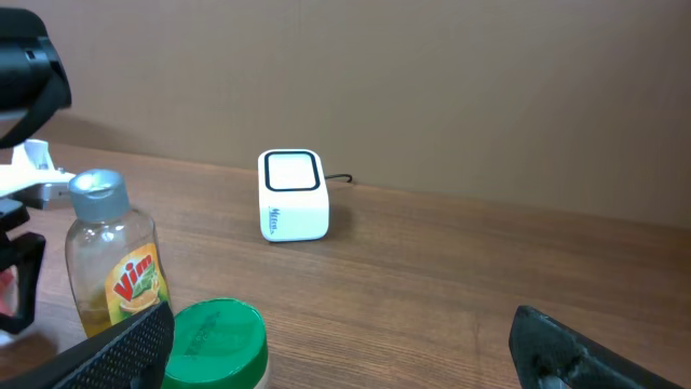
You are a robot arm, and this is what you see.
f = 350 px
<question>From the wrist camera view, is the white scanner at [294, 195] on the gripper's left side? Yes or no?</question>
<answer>Yes</answer>
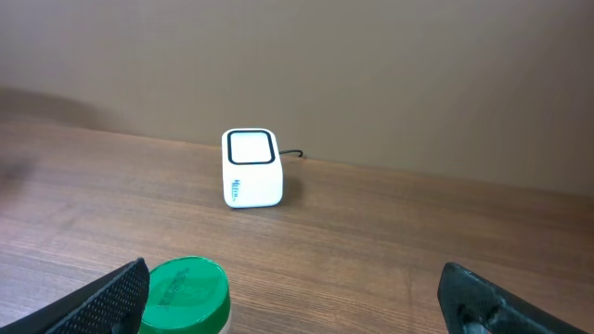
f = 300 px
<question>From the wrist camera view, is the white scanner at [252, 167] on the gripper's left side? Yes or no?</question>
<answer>Yes</answer>
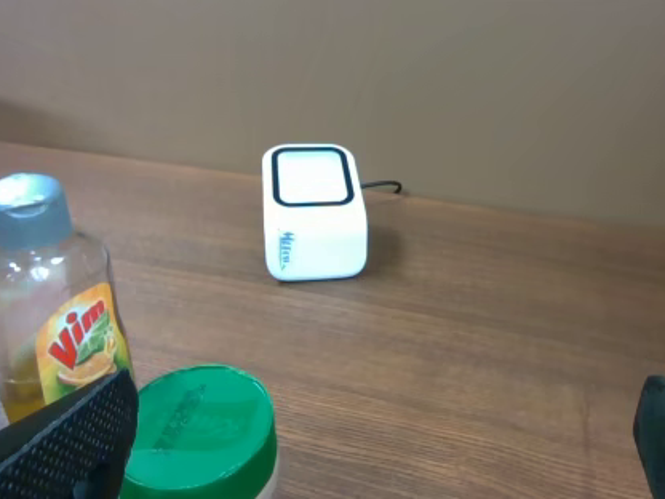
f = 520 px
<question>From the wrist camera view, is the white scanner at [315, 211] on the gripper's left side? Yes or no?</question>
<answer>Yes</answer>
